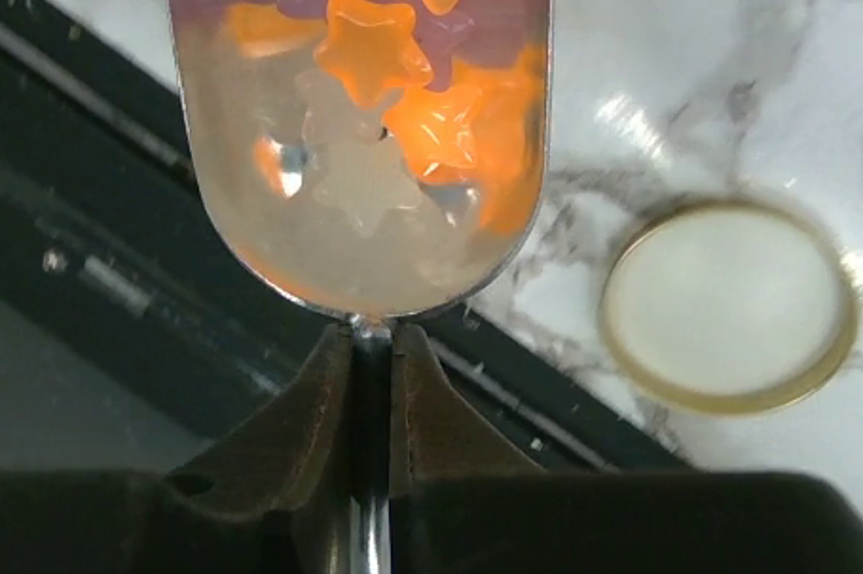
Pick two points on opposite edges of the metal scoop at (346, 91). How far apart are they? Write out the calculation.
Actual size ≈ 6.4 cm
Opposite edges: (183, 91), (547, 91)
Apparent size = 547 - 183 = 364 px
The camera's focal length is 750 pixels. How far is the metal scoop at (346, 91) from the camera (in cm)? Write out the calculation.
Distance = focal length * actual size / apparent size = 750 * 6.4 / 364 = 13.2 cm
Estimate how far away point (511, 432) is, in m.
0.330
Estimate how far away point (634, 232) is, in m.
0.267
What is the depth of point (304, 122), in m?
0.132
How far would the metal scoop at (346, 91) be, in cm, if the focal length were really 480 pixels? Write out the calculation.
Distance = focal length * actual size / apparent size = 480 * 6.4 / 364 = 8.4 cm
